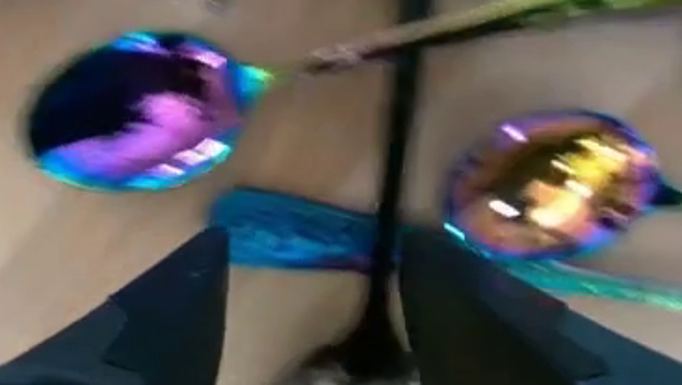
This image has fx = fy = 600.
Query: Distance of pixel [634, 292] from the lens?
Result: Approximately 13.1 centimetres.
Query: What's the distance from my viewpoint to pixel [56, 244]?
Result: Approximately 12.7 centimetres.
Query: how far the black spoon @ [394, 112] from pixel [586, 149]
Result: Approximately 3.4 centimetres.
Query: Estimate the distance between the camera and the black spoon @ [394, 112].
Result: Approximately 11.9 centimetres.
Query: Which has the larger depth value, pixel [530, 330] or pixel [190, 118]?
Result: Pixel [190, 118].
